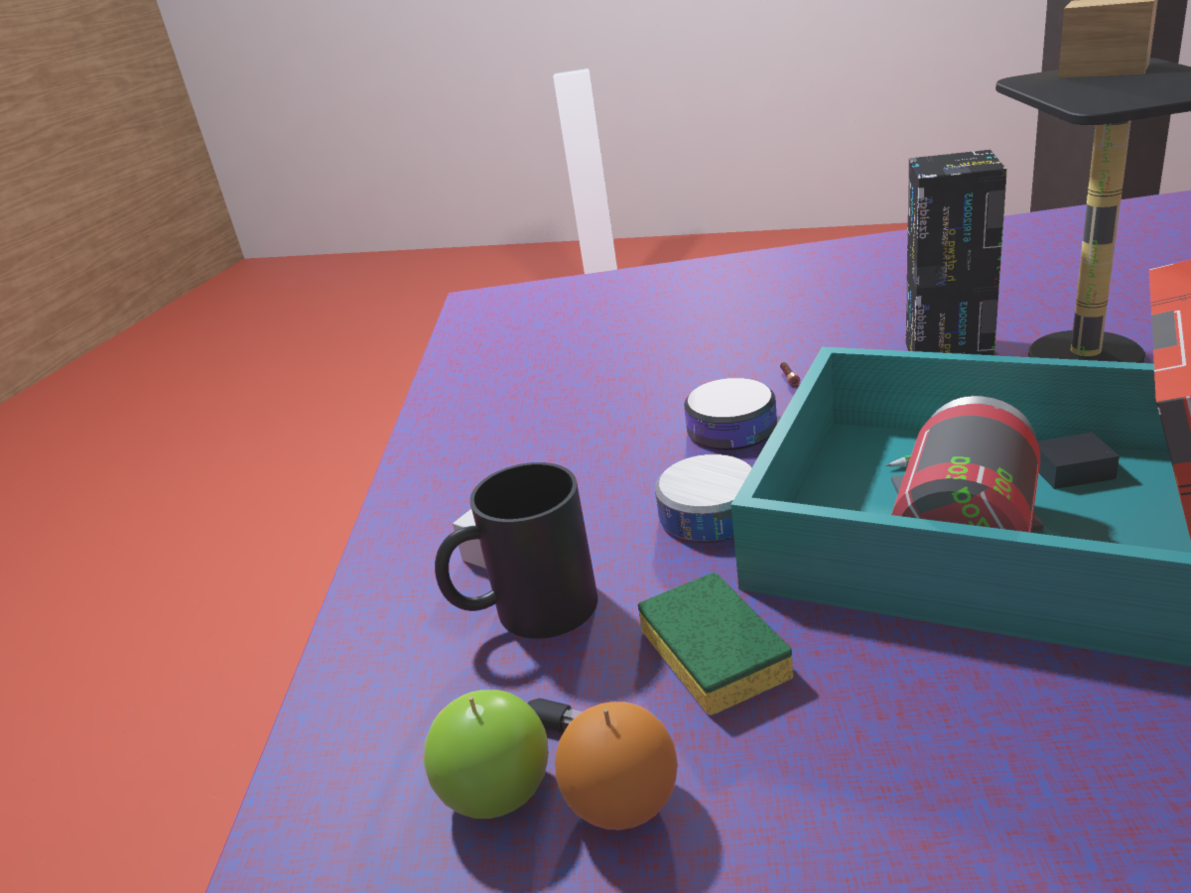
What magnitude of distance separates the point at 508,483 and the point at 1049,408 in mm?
451

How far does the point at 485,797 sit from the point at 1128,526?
49.5cm

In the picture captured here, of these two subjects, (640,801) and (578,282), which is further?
(578,282)

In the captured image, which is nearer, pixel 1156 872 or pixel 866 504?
pixel 1156 872

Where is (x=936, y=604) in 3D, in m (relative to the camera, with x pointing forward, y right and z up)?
(0.623, 0.225, -0.105)

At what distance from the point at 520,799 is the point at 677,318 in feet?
2.40

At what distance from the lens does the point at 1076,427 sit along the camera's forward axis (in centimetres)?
77.7

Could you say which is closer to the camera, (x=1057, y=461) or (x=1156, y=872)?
(x=1156, y=872)

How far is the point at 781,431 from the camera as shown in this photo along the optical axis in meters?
0.73

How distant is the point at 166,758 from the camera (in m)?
1.86

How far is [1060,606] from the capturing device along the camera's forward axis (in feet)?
1.92

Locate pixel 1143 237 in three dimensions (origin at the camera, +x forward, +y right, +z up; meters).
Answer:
(1.158, 0.673, 0.256)

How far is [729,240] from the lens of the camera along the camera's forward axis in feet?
13.48

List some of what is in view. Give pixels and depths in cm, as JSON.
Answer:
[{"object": "mug", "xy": [528, 551], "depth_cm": 63.7}]

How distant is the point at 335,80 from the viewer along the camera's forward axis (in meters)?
4.36

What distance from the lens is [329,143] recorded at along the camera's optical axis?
453.7cm

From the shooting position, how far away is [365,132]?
445.4 centimetres

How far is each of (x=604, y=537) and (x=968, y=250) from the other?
433 millimetres
